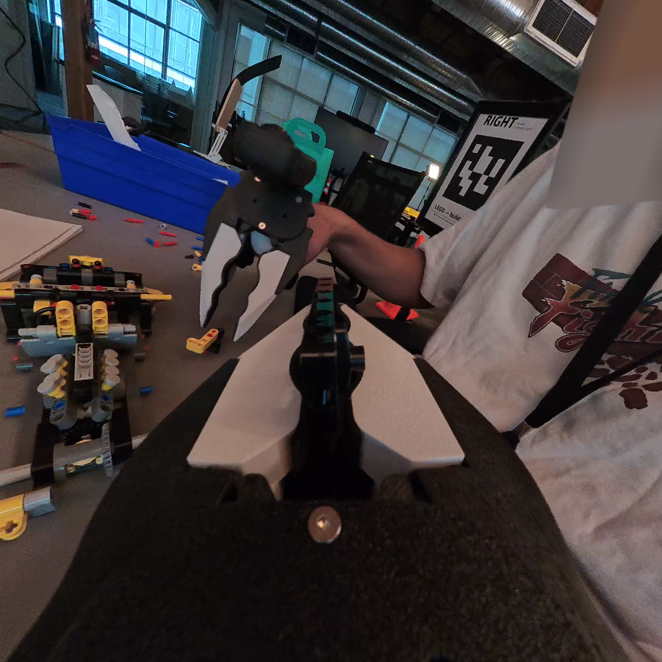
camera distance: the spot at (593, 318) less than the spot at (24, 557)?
No.
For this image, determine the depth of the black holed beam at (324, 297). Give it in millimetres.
110 mm.
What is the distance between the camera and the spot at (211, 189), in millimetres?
476 mm.
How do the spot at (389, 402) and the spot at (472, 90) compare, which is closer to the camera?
The spot at (389, 402).
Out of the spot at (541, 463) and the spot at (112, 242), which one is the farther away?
The spot at (112, 242).
